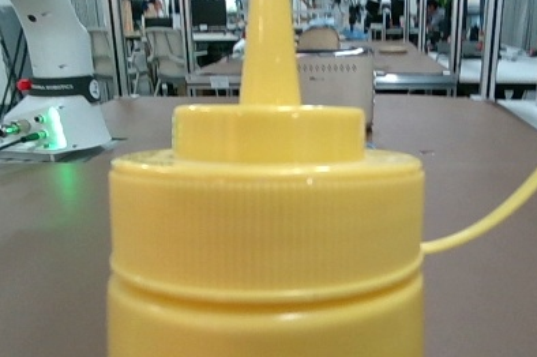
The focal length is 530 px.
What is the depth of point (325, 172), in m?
0.083
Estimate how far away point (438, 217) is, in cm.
70.8
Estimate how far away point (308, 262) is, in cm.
8.1
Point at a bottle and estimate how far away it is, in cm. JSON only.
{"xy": [266, 288], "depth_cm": 8.0}
